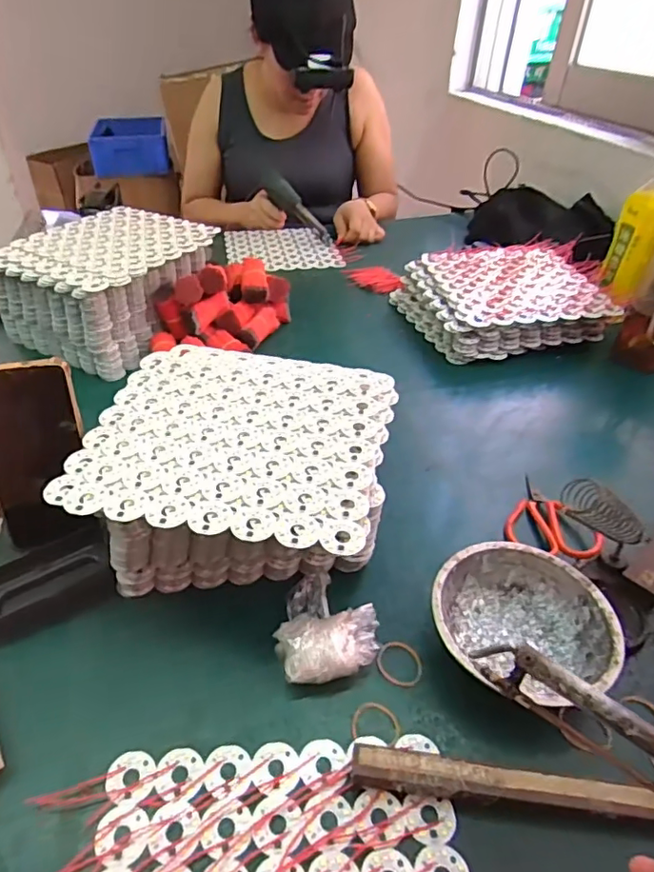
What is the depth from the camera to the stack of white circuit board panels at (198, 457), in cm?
50.0
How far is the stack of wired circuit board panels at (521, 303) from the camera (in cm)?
82.6
